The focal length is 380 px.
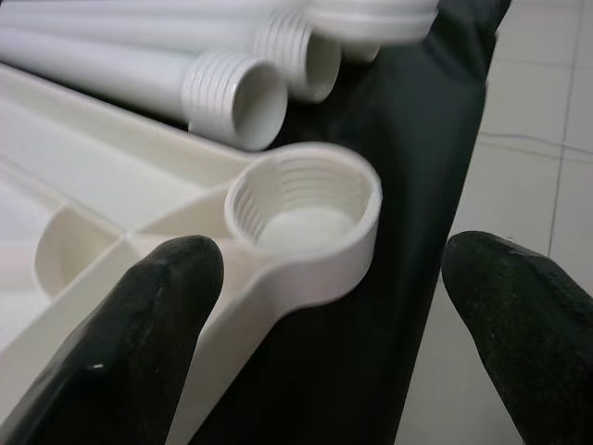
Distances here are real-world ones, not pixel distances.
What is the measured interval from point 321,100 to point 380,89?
36 millimetres

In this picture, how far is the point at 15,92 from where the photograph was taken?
24.5 cm

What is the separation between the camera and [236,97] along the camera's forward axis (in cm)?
17.9

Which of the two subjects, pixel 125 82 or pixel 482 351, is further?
pixel 125 82

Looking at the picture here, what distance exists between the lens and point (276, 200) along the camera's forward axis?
0.528 ft

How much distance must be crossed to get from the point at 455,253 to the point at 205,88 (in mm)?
132

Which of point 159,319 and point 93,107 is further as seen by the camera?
point 93,107

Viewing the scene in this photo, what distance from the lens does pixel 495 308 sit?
0.265 ft

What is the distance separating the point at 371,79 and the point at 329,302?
14.8 centimetres

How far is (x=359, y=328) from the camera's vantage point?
132 millimetres

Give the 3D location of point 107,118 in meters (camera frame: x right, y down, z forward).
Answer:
(-0.101, -0.055, 0.197)

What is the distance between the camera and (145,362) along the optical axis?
0.201 ft

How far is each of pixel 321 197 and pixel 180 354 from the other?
9.9cm

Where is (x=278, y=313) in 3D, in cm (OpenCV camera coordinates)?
(-0.8, 3.2, 13.4)

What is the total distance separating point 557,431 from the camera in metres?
0.063

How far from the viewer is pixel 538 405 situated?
6.7 centimetres

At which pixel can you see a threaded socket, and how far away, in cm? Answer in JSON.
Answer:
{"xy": [306, 209], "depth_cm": 16.5}
